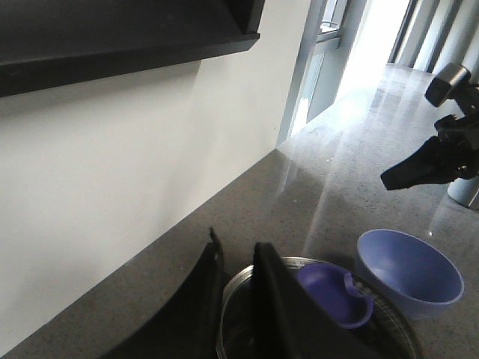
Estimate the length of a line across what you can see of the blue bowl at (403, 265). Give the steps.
True size ≈ 15.8 cm
Edges: (364, 233), (449, 305)
Size in the image = √((449 - 364)² + (305 - 233)²) = 111 px
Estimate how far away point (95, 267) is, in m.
0.460
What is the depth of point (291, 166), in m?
0.863
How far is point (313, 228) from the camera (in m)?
0.672
